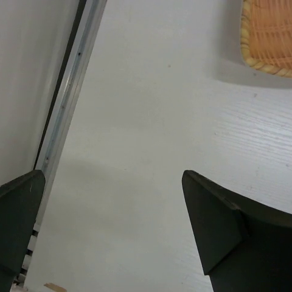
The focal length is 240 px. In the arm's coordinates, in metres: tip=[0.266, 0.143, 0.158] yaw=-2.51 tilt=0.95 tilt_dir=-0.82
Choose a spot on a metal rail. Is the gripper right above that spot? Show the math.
Metal rail: pixel (66, 103)
Spot straight below the gripper: (136, 169)
Error right in the image ≈ -0.092 m
Error up in the image ≈ 0.087 m
Image right, in the arm's axes = (cos(yaw), sin(yaw)) = (cos(-2.51), sin(-2.51)) = (-0.807, -0.590)
Image up, in the arm's axes = (-sin(yaw), cos(yaw)) = (0.590, -0.807)
Move = error right · image right + error up · image up = -0.092 · (-0.807, -0.590) + 0.087 · (0.590, -0.807) = (0.126, -0.016) m
New position = tip + move = (0.266, 0.143) + (0.126, -0.016) = (0.392, 0.127) m
Length of the move = √(0.126² + (-0.016)²) = 0.127 m
Lined up (within 0.02 m)? 0.127 ≥ 0.02, so no
